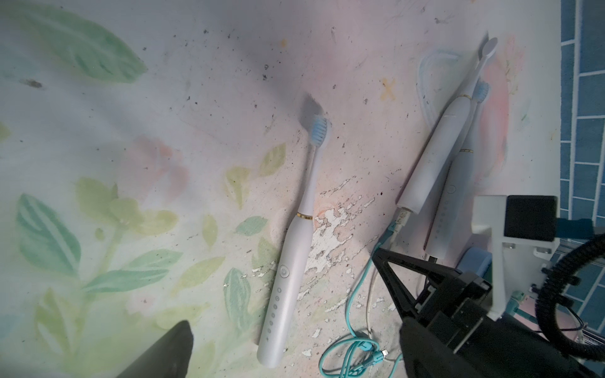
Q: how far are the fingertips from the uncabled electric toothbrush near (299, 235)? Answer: 3.4 in
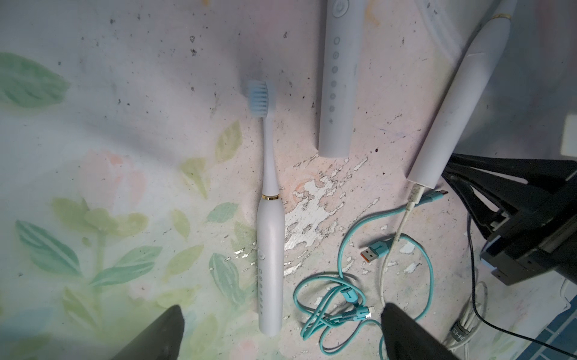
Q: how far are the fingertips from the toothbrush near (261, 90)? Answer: 4.6 in
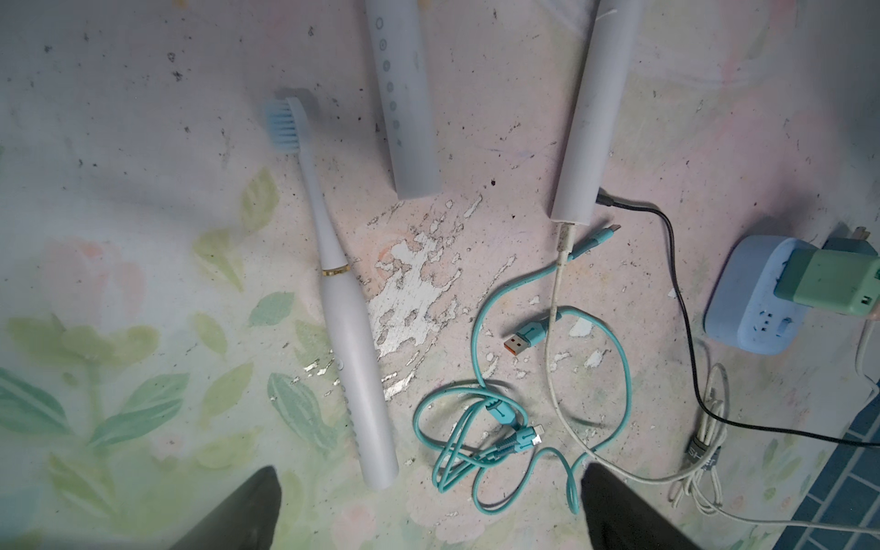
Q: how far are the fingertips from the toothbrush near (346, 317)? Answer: 3.6 in
